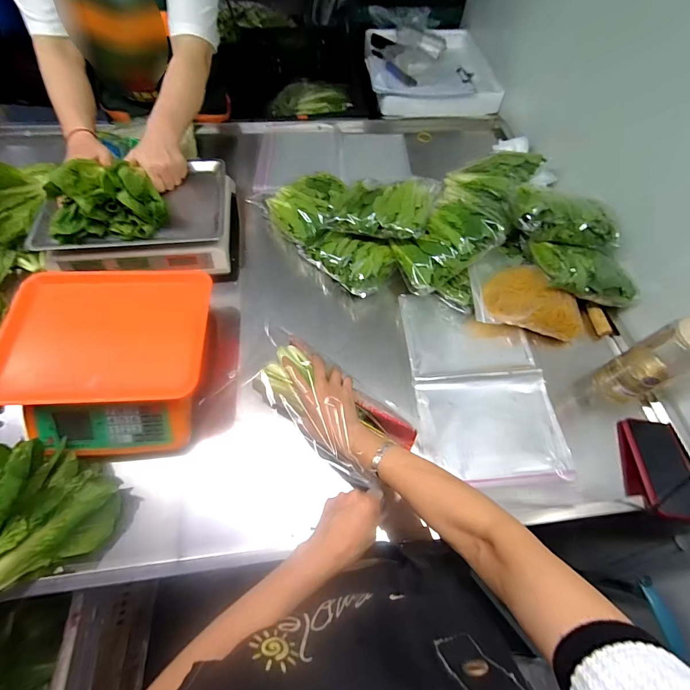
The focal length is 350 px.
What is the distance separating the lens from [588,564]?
768mm

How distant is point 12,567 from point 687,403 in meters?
1.08

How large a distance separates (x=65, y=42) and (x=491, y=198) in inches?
37.28

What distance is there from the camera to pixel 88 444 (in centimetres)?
54.1

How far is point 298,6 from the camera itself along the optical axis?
1.97 meters

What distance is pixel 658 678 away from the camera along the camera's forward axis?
7.80 inches

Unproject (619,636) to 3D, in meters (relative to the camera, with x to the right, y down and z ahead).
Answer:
(0.176, 0.187, 0.225)

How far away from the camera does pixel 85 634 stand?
0.60 metres

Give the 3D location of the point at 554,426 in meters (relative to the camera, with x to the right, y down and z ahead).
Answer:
(0.378, 0.147, 0.635)

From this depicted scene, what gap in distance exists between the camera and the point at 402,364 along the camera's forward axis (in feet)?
2.26

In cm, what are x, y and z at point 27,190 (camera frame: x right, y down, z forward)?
(-69.3, -33.8, 76.8)

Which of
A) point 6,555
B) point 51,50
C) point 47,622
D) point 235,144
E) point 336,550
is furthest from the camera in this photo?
point 235,144

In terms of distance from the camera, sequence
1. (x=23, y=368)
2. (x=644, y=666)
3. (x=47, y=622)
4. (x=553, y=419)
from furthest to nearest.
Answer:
(x=47, y=622) > (x=553, y=419) > (x=23, y=368) > (x=644, y=666)

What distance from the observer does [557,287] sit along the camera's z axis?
67.4cm

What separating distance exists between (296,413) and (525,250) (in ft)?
2.01

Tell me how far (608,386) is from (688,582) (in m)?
0.38

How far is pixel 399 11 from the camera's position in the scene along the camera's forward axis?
4.231 ft

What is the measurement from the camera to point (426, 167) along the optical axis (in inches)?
43.53

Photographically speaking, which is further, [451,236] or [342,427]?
[451,236]

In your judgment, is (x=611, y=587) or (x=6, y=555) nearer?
(x=6, y=555)

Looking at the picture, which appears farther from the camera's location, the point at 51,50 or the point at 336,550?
the point at 51,50

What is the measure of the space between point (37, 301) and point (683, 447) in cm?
111.1

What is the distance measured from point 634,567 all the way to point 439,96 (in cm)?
127.2
